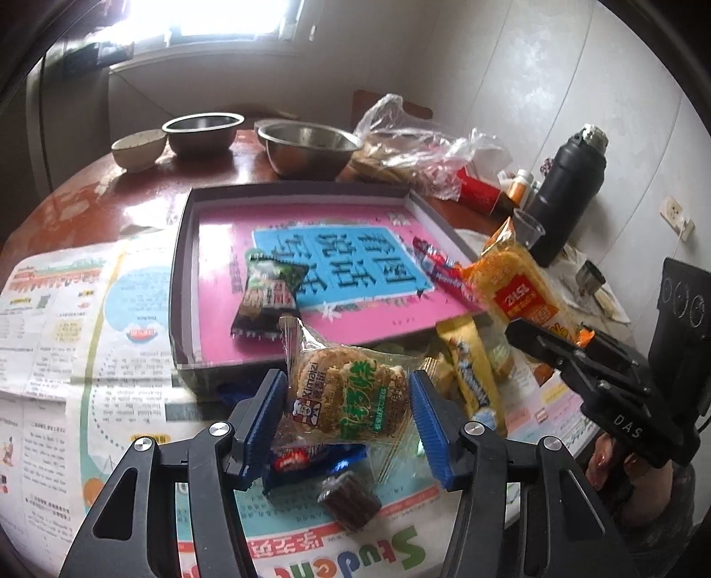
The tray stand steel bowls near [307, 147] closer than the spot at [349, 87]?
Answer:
Yes
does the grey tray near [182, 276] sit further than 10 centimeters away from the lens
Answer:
Yes
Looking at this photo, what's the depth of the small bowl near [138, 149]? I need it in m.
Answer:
0.297
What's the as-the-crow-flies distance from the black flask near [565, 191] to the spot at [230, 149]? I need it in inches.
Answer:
25.0
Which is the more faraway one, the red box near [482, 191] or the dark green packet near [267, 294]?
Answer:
red box
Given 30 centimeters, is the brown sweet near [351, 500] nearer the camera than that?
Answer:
Yes
